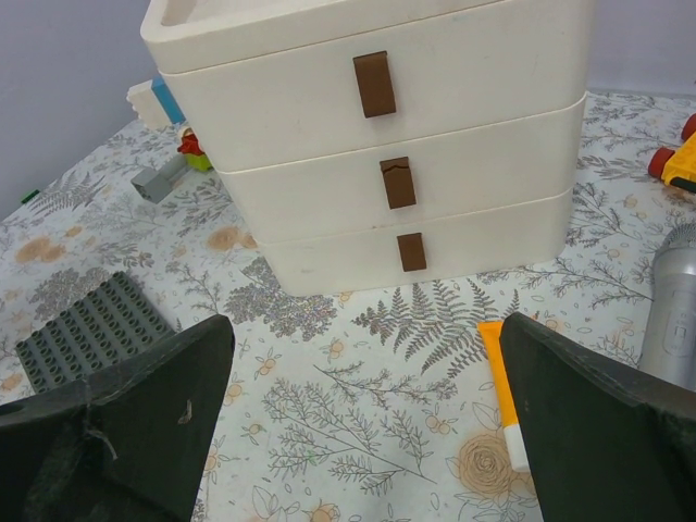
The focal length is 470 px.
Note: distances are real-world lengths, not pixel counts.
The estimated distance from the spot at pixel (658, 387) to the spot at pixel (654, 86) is 60.5 centimeters.
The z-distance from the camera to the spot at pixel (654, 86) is 54.7 centimeters.
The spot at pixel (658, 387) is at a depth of 8.4 centimeters.
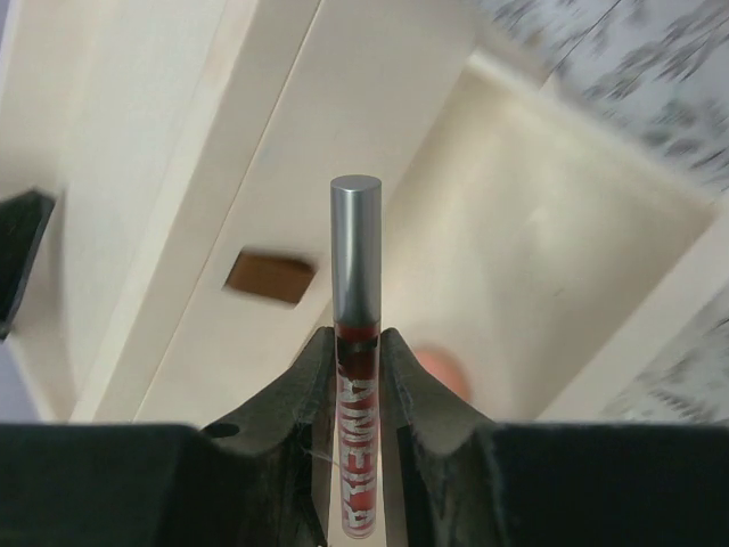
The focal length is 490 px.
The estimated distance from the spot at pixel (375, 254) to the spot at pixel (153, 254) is 10.0 centimeters.
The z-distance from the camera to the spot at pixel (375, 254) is 12.6 centimeters.
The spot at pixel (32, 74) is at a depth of 27.8 centimeters.
